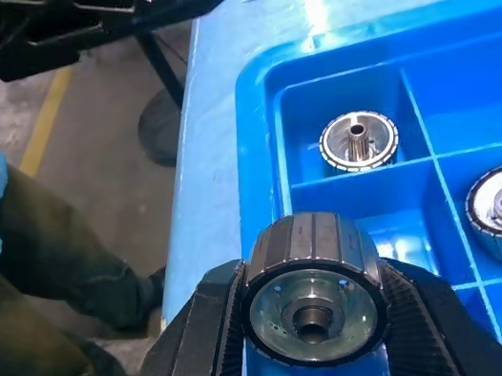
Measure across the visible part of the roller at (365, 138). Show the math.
Actual span: about 3.3 cm
Edge pixels: (320, 152), (396, 130)
Span in the image = sqrt((396 - 320)^2 + (152 - 130)^2) = 79 px
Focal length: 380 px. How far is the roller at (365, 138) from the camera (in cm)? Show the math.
Depth = focal length * actual span / span in the image = 380 * 3.3 / 79 = 15.9 cm
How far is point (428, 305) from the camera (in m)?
0.073
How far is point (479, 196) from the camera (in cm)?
14.2
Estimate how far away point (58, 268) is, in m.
0.630
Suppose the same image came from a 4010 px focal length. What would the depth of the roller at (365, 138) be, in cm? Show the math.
Depth = focal length * actual span / span in the image = 4010 * 3.3 / 79 = 167.5 cm
